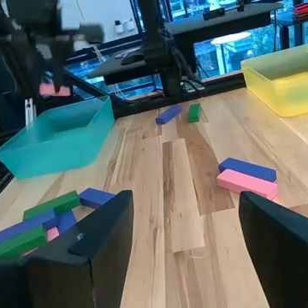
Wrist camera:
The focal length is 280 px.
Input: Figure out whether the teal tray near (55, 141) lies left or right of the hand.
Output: left
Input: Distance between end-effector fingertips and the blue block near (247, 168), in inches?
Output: 10.9 inches
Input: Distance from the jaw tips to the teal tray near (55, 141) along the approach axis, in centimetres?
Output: 38.0 centimetres
